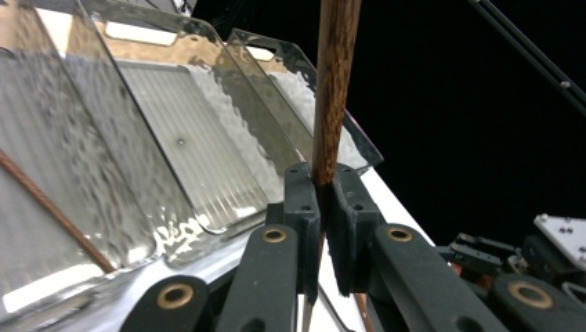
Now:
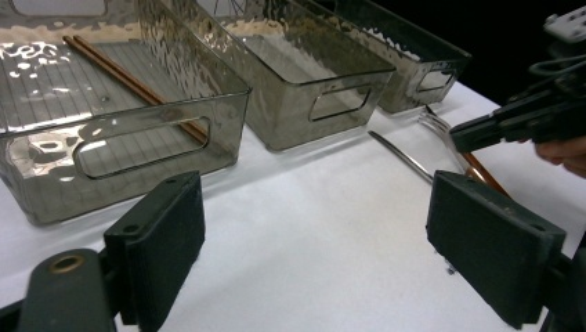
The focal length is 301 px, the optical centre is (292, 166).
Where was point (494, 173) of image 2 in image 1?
hidden
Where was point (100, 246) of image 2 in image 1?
out of view
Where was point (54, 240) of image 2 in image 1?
out of view
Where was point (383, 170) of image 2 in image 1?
hidden
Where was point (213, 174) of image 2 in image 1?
[89, 315]
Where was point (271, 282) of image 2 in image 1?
out of view
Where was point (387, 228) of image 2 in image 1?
out of view
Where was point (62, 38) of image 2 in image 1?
out of view
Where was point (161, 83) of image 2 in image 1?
[34, 144]
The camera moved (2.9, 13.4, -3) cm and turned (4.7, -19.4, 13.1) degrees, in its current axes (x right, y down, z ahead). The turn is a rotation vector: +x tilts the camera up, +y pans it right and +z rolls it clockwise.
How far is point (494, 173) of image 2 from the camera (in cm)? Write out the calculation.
Match in image 1: hidden, so can't triangulate
Depth by eye ≈ 36.6 cm
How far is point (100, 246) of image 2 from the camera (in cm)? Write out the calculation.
Match in image 1: out of view, so can't triangulate
Depth by eye ≈ 18.7 cm
